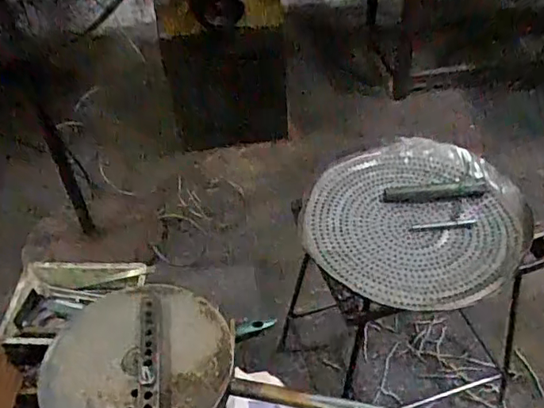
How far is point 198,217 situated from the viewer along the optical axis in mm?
1750

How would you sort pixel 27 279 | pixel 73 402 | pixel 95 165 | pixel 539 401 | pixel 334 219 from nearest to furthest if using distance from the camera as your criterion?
1. pixel 73 402
2. pixel 27 279
3. pixel 334 219
4. pixel 539 401
5. pixel 95 165

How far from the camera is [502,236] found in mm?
912

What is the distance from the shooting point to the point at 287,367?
61.73 inches

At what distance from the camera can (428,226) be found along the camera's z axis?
93.3 centimetres

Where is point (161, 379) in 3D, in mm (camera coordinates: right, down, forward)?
(-107, 170, 525)

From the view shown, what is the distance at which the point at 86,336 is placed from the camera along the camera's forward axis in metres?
0.559

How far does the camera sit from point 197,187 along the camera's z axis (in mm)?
1693

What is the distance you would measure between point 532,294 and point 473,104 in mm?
645

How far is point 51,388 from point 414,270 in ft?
1.845

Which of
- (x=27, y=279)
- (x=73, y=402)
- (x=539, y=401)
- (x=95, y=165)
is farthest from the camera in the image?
(x=95, y=165)

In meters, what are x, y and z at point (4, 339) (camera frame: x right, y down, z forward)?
(-0.338, 0.171, 0.692)

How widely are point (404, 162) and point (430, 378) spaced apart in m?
0.703

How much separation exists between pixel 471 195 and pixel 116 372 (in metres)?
0.699

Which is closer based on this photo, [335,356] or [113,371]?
[113,371]

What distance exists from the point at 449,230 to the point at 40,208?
4.545ft

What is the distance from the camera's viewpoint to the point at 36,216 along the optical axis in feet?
6.026

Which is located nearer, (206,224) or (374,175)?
(374,175)

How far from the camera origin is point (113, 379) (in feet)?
1.742

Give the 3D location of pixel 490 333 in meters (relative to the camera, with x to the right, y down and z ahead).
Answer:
(0.624, 0.369, 1.524)

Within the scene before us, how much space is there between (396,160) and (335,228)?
21.1 cm

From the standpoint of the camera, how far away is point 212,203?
1.758m
